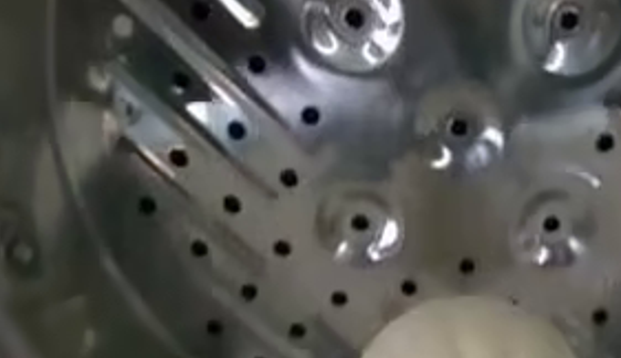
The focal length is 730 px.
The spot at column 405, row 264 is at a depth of 269 mm.
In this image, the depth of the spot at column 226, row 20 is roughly 255 mm.
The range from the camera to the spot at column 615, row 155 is 245 mm.
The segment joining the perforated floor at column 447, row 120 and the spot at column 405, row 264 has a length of 56 mm.
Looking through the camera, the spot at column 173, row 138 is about 270 mm away.
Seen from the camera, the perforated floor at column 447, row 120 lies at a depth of 252 mm.
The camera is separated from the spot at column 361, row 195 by 265 mm.
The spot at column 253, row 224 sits 275 mm from the camera.
